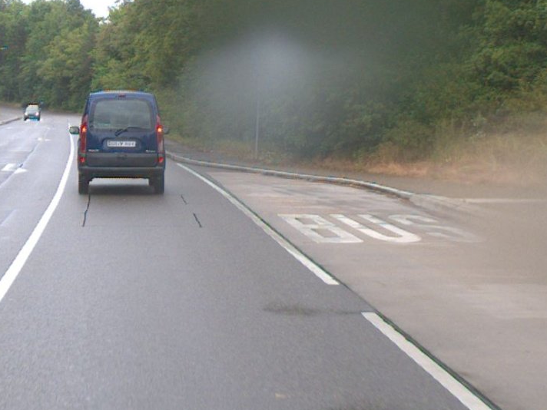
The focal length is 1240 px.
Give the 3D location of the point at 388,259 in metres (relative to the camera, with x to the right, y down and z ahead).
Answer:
(1.19, 0.54, 13.06)

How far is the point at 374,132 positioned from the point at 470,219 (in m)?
14.1

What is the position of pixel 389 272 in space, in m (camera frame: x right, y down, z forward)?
(1.09, 0.61, 11.96)

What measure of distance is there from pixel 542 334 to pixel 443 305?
1.47 m

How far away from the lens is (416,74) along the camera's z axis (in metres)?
32.7

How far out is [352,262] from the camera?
42.3ft

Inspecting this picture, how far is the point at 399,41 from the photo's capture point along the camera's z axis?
34749 mm

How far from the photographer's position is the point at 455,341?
8504 mm

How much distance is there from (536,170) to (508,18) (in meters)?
6.94

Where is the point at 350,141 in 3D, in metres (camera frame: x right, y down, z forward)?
(2.09, -1.65, 33.83)

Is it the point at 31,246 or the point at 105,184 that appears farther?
the point at 105,184

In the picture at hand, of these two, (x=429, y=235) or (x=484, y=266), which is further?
(x=429, y=235)

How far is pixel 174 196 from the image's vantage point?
71.9 ft

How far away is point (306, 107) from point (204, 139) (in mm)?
13266

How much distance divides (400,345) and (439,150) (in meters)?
20.8

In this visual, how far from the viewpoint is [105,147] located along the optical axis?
71.5ft

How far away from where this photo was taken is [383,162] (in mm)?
30982

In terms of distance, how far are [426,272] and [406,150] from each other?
19.2 metres

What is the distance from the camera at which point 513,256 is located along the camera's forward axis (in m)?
13.5

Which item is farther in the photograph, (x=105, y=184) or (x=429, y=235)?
(x=105, y=184)

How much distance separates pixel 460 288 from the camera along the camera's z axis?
36.6ft

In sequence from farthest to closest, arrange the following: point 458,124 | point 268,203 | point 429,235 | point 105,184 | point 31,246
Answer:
point 458,124
point 105,184
point 268,203
point 429,235
point 31,246

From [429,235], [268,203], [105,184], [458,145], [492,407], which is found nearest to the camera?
[492,407]
